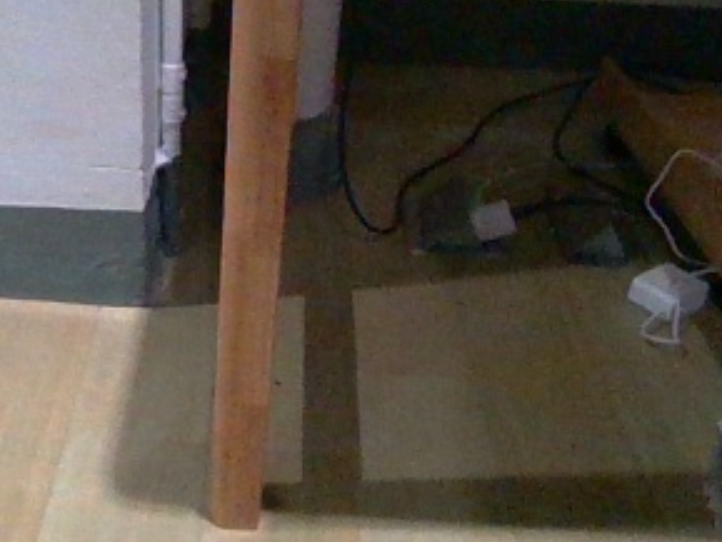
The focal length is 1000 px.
Question: Does the spot at pixel (620, 146) or the spot at pixel (46, 458) sit farther from the camera?
A) the spot at pixel (46, 458)
B) the spot at pixel (620, 146)
Answer: B

Question: What's the front-to-back distance from the spot at pixel (718, 490) to the spot at pixel (683, 423), relative to the camera?
A) 0.46 m
B) 0.85 m
Answer: B

Question: How far back from the lens is the spot at pixel (453, 375)?
A) 7.92 m
B) 3.94 m
C) 0.98 m
D) 1.96 m
Answer: C

Question: What's the camera's distance to the spot at pixel (653, 348)?
A) 1.85 m
B) 1.05 m
C) 3.23 m
Answer: B

